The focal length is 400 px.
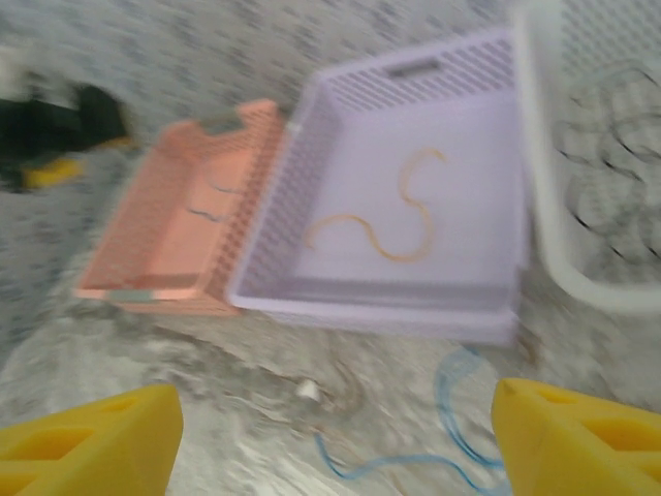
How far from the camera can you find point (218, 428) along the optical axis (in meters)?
0.402

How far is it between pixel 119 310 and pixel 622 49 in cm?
68.4

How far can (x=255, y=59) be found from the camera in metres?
0.602

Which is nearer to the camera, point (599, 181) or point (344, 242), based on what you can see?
point (599, 181)

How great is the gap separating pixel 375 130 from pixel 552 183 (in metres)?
0.300

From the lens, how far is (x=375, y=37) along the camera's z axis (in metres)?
0.527

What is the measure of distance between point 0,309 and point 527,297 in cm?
78.3

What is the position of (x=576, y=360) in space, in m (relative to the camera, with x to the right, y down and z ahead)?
(0.189, 0.086, 0.308)

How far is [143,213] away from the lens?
57.8 cm

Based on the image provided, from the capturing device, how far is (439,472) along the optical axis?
0.305 meters

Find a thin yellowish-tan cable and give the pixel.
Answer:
(402,258)

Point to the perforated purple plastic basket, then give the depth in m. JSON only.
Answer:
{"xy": [372, 310], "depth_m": 0.309}

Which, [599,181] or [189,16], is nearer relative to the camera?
[599,181]

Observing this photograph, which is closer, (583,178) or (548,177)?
(548,177)

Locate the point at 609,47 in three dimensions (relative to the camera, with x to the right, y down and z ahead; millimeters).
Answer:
(288, -209, 414)

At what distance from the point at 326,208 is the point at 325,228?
0.104 feet

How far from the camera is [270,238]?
43.0 cm

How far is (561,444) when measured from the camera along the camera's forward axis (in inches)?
2.67

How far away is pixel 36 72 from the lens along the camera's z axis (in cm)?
37.4
